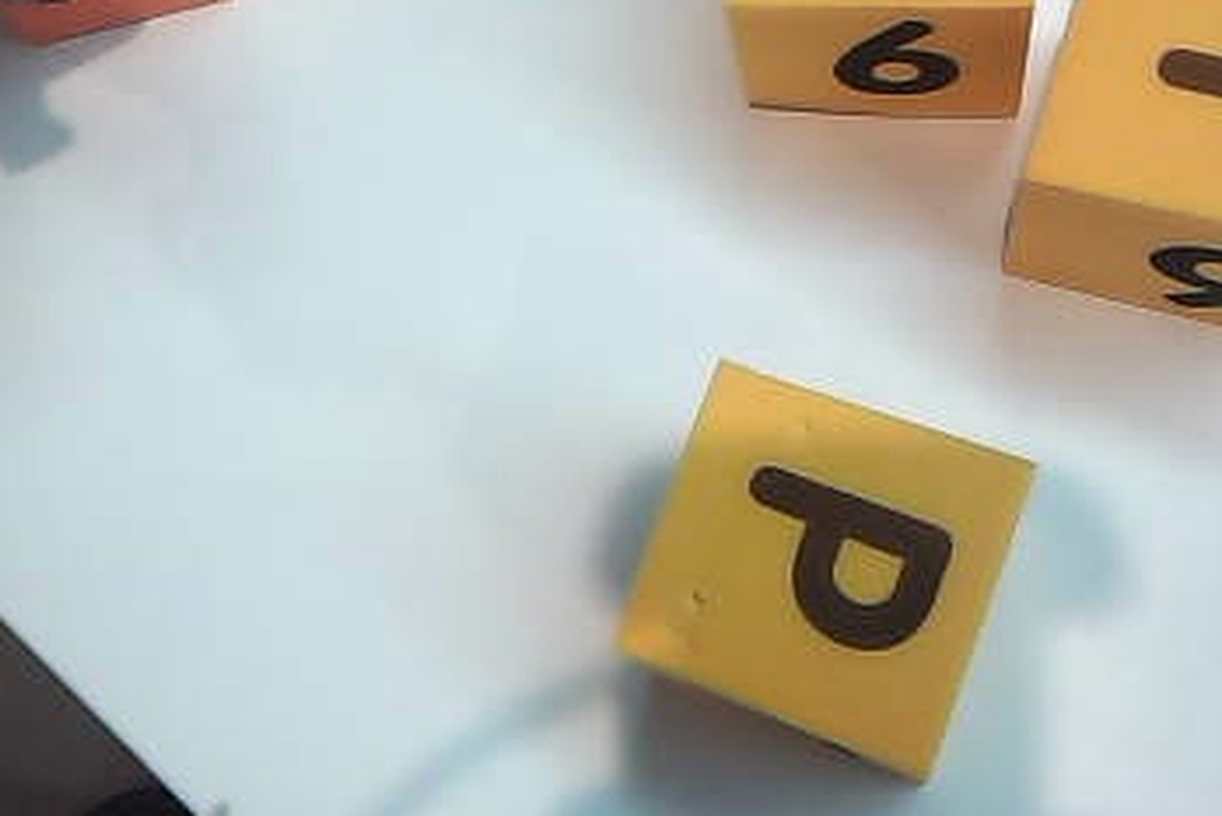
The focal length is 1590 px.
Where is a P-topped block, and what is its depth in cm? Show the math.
Location: (831, 537)
Edges: (663, 513), (980, 623)
Span in pixels = √((980 - 663)² + (623 - 513)²) = 336 px
True span ≈ 4.9 cm
Distance from the camera = focal length · true span / span in pixels = 1590 · 4.9 / 336 = 23.2 cm
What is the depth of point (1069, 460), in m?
0.29
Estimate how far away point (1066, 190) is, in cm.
25.3
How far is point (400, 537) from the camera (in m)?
0.32
